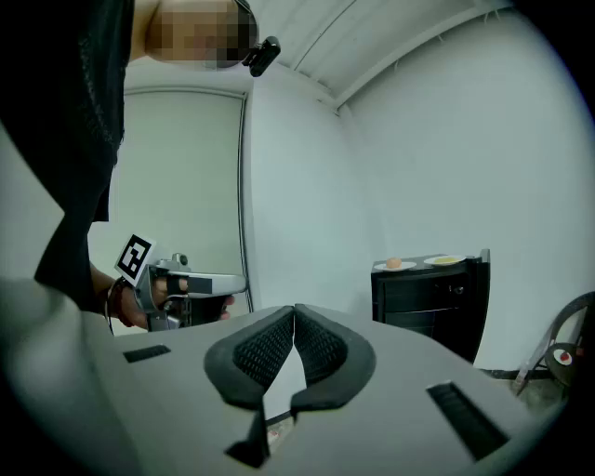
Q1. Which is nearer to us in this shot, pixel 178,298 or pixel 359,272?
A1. Pixel 178,298.

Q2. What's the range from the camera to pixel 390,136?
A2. 92.4 cm.

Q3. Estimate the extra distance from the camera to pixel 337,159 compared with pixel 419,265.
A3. 67.9 cm.

